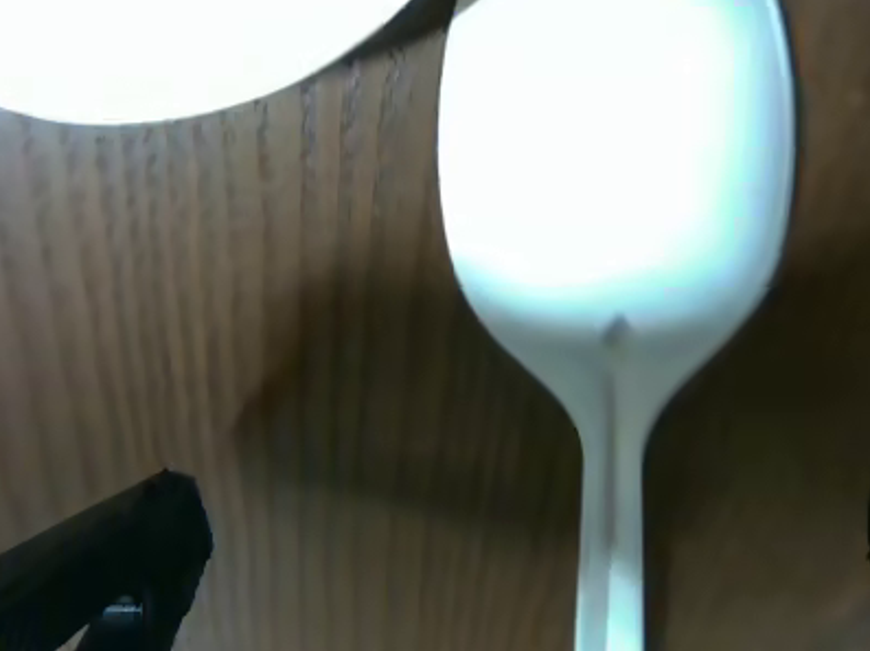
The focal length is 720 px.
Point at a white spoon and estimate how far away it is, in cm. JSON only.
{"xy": [619, 126], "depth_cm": 7.7}
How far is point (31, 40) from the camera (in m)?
0.070
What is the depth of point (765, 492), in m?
0.110
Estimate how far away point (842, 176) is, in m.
0.083
